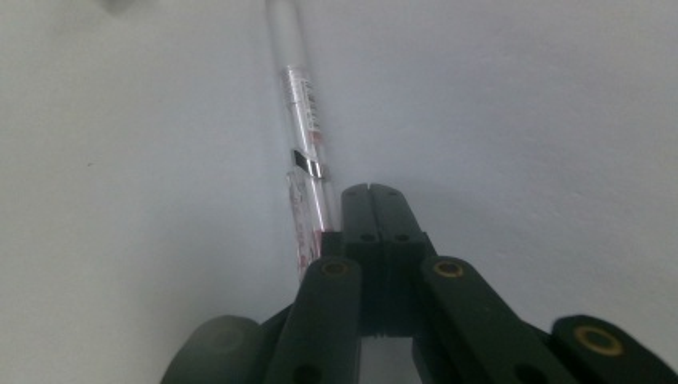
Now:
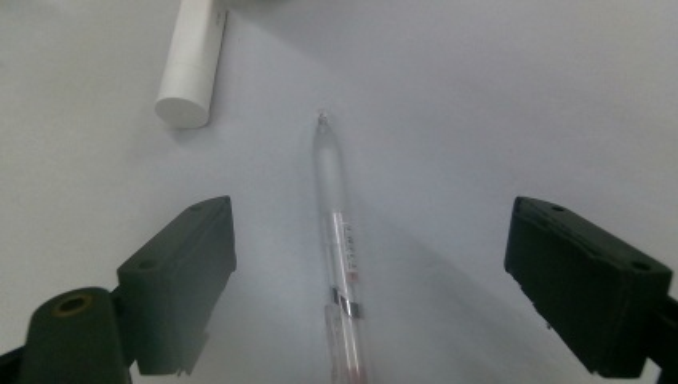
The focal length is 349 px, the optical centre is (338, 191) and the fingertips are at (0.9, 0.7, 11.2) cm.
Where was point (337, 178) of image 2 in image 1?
[294, 33]
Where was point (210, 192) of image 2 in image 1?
[151, 66]
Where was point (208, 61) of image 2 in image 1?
out of view
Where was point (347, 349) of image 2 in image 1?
[313, 211]
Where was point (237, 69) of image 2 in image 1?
out of view
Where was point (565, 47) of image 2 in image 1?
out of view
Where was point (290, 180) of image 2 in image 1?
[241, 42]
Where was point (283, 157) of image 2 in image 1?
[233, 18]
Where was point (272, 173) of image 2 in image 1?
[221, 38]
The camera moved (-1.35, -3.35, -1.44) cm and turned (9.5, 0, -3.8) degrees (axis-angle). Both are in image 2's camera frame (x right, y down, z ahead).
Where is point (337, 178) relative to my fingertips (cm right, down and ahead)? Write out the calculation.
Match in image 1: (294, 33)
Lens distortion: small
Corrected for the turn = (294, 33) rotated by (-9.5, 0, 3.8) degrees = (305, 96)
Disparity in y = 96 - 178 = -82 px
Pixels from centre = 96 - 191 = -95 px
Depth = (focal length * move down - pixels from centre * move ahead) / disparity = (349 * (-3.35) - (-95) * (-1.44)) / (-82) = (-1169.15 - 136.8) / (-82) = -1305.95 / (-82) = 15.9 cm
Right of the camera = (x - centre x) * depth / focal length = (337 - 338) * 15.9 / 349 = 0.0 cm
Down from the camera = (y - centre y) * depth / focal length = (178 - 191) * 15.9 / 349 = -0.6 cm
Offset = (right, down, depth) - fingertips = (0.0, -0.6, 15.9) - (0.9, 0.7, 11.2) = (-0.9, -1.3, 4.7) cm
Between the fingers? no
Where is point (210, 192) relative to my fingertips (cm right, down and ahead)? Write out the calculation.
Match in image 1: (151, 66)
Lens distortion: small
Corrected for the turn = (151, 66) rotated by (-9.5, 0, 3.8) degrees = (166, 117)
Disparity in y = 117 - 192 = -75 px
Pixels from centre = 117 - 191 = -74 px
Depth = (focal length * move down - pixels from centre * move ahead) / disparity = (349 * (-3.35) - (-74) * (-1.44)) / (-75) = (-1169.15 - 106.56) / (-75) = -1275.71 / (-75) = 17.0 cm
Right of the camera = (x - centre x) * depth / focal length = (210 - 338) * 17.0 / 349 = -6.2 cm
Down from the camera = (y - centre y) * depth / focal length = (192 - 191) * 17.0 / 349 = 0.0 cm
Offset = (right, down, depth) - fingertips = (-6.2, 0.0, 17.0) - (0.9, 0.7, 11.2) = (-7.1, -0.7, 5.8) cm
Between the fingers? no
